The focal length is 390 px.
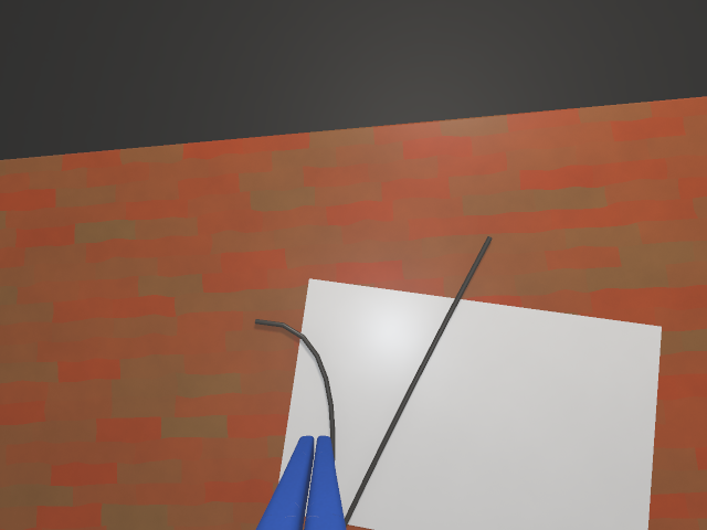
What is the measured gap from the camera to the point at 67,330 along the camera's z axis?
14.81 inches

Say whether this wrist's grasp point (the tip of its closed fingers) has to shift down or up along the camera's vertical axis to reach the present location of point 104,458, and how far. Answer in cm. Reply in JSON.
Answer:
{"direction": "down", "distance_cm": 12.3}

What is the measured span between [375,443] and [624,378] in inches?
8.64

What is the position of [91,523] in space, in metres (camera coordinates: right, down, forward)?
(-0.238, 0.235, 0.356)

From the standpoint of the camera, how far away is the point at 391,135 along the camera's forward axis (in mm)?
370

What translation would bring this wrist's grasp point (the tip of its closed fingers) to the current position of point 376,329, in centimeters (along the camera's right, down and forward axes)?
(3.2, 0.2, 23.2)

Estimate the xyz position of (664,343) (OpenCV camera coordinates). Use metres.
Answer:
(0.264, 0.067, 0.332)

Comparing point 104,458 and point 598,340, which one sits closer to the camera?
point 598,340

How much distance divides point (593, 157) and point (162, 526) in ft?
1.672

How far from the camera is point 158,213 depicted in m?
0.381

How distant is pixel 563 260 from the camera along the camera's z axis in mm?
346

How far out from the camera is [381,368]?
0.348 meters

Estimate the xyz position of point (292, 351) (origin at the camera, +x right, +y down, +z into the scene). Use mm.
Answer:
(-56, 79, 357)

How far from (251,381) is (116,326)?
0.465ft

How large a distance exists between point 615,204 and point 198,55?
127.3cm

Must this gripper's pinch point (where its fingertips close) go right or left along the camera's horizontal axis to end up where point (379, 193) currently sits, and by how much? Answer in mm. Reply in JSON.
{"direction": "right", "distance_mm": 36}

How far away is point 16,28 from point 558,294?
1.777 meters

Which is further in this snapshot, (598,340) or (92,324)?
(92,324)

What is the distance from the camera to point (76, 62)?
1.247 metres

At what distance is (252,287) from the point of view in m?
0.366

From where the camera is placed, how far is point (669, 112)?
35.2 centimetres

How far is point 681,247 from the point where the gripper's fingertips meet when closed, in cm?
37.4

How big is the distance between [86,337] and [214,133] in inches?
37.44

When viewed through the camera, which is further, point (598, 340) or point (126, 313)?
point (126, 313)

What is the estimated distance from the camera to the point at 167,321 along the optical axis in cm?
36.9
